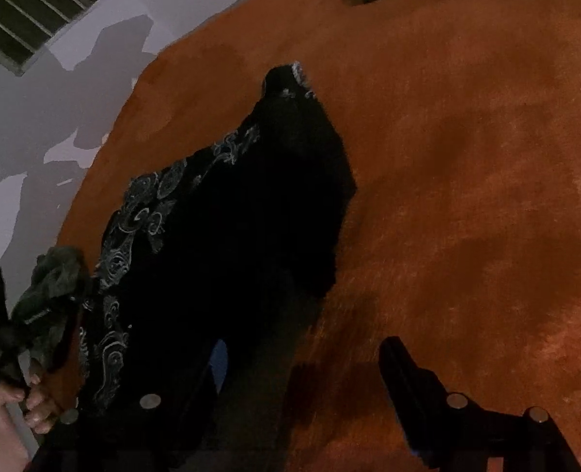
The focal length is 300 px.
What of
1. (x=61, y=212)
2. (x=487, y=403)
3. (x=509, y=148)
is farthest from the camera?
(x=61, y=212)

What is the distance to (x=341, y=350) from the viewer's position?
13.5cm

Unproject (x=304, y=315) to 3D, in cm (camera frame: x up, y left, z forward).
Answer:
(-4.1, -0.7, 15.0)

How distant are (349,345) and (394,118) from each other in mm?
144

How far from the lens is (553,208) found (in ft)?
0.333

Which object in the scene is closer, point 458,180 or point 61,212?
point 458,180

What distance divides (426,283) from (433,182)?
5.6cm

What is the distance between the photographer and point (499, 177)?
0.124 meters

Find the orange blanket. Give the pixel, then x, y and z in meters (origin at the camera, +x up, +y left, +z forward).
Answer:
[496, 177], at (0.033, -0.105, 0.125)

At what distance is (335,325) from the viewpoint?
0.142m

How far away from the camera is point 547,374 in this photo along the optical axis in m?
0.077

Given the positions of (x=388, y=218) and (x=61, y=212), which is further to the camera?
(x=61, y=212)

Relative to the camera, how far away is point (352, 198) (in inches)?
6.61

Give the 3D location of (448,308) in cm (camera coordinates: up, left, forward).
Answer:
(-3.1, -6.9, 11.4)

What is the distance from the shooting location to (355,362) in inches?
5.06

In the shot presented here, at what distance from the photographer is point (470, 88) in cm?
15.6

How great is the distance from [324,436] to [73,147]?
0.968 metres

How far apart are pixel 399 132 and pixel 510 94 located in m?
0.085
